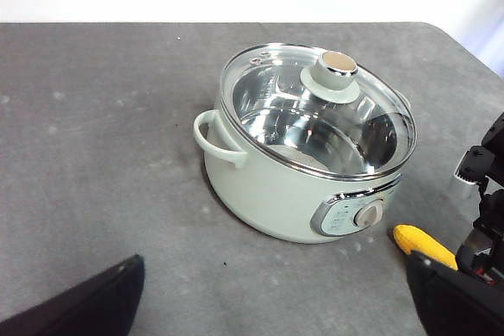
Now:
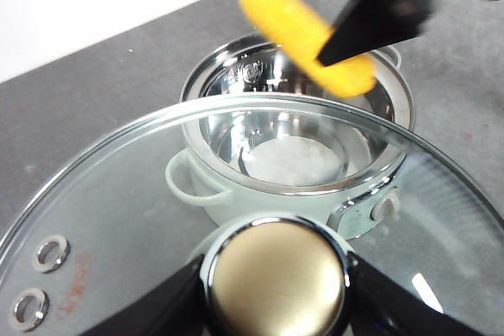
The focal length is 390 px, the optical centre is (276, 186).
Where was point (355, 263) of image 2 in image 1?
on the gripper
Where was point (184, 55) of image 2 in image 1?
[224, 57]
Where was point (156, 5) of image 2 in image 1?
[212, 11]
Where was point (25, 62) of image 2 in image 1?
[84, 13]
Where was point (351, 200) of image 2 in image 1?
[343, 194]
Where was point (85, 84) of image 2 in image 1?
[130, 49]
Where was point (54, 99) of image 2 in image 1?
[99, 51]
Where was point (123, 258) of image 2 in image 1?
[119, 194]
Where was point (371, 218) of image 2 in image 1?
[354, 221]
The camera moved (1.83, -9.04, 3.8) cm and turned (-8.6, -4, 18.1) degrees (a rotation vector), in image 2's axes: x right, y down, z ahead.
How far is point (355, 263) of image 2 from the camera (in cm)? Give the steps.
Same point in image 1: it moves with the camera, so can't triangulate
Estimated depth ≈ 12.0 cm
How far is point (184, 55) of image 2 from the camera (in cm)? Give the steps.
Same point in image 1: (224, 57)
Lens distortion: small
Without the rotation = (224, 57) rotated by (8.6, 4, -18.1) degrees = (200, 11)
Parallax in y = 11 − 55 = -44 px
Pixels from centre = 11 − 186 = -175 px
Depth = (focal length × move down − pixels from centre × move ahead) ÷ parallax = (390 × (-9.04) − (-175) × 3.8) ÷ (-44) = (-3525.6 − (-665)) ÷ (-44) = -2860.6 ÷ (-44) = 65.0 cm
